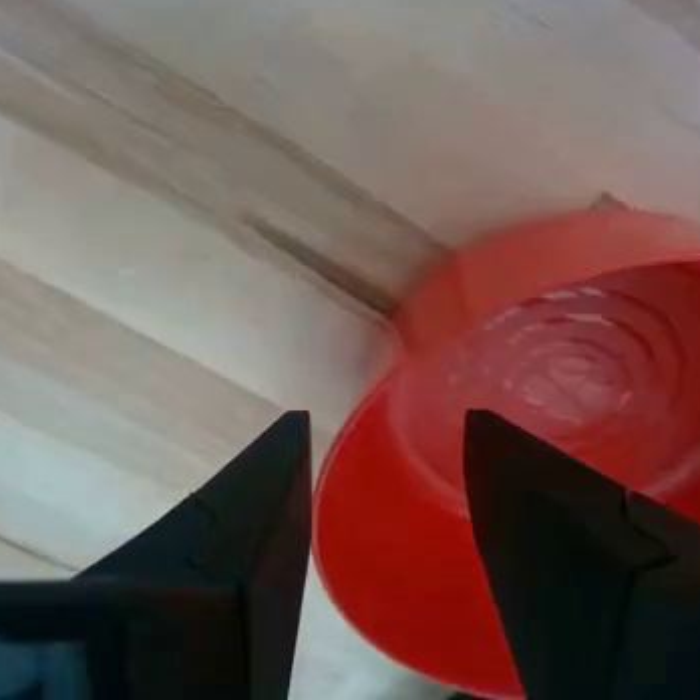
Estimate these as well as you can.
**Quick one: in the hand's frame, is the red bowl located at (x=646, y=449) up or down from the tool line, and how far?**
3.0 cm down

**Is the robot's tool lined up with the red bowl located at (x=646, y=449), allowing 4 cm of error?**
no

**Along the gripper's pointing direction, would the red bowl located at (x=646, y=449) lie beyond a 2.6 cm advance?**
yes

